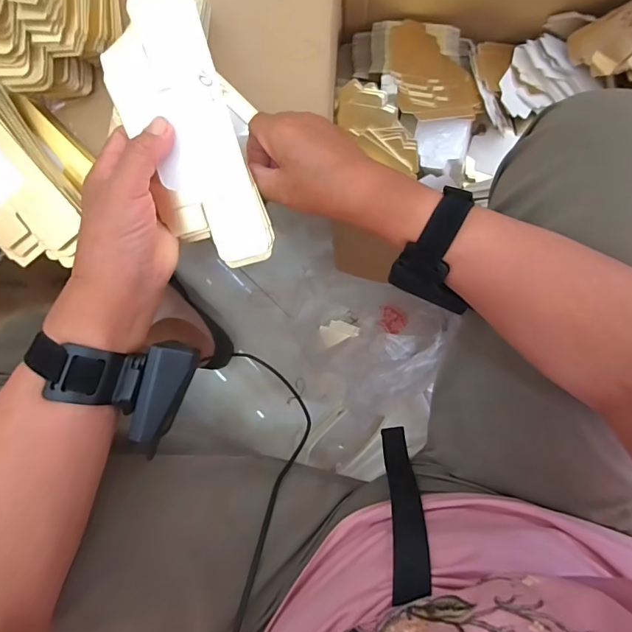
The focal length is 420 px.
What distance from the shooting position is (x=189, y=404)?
2.700ft

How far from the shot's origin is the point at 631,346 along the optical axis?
0.230m

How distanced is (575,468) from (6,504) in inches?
15.14

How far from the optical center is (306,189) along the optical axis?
0.303m

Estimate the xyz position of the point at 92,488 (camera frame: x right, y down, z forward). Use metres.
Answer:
(-0.148, 0.113, 0.317)

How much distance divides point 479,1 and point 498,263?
559 mm

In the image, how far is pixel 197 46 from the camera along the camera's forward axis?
0.292 m

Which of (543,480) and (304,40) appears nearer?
(543,480)

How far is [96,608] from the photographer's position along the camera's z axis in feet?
1.123

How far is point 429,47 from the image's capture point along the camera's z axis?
0.598m

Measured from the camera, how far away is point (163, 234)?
34.3cm

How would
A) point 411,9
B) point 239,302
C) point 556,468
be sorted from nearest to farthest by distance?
point 556,468
point 411,9
point 239,302

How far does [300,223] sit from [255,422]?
38.6 cm

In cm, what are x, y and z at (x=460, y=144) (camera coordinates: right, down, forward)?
(22.1, -26.3, 58.6)

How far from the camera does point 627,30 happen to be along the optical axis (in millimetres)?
500

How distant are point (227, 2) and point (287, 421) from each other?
26.61 inches

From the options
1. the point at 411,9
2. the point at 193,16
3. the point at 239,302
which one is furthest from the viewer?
the point at 239,302

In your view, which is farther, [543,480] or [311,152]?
[543,480]

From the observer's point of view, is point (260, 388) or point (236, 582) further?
point (260, 388)

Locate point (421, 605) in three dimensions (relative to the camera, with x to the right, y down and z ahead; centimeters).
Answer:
(5.9, 15.2, 23.9)

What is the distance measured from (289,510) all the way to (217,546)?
0.237 ft

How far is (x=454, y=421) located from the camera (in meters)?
0.403

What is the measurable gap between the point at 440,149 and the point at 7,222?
1.724ft
